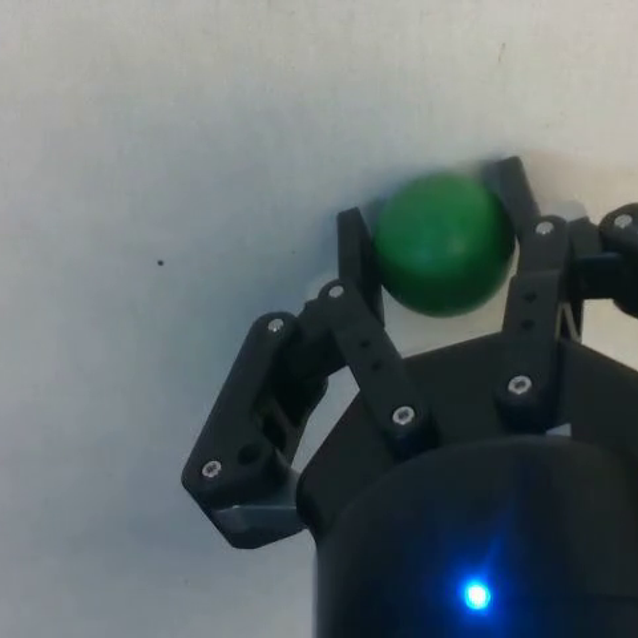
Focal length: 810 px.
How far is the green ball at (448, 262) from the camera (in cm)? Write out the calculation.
Actual span ≈ 4.4 cm
Endpoints: (436, 172), (455, 314)
Apparent span = sqrt((455 - 436)^2 + (314 - 172)^2) = 143 px
Depth = focal length * actual span / apparent span = 810 * 4.4 / 143 = 24.9 cm
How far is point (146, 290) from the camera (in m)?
0.289
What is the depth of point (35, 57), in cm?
23.8
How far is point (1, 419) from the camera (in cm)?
33.4
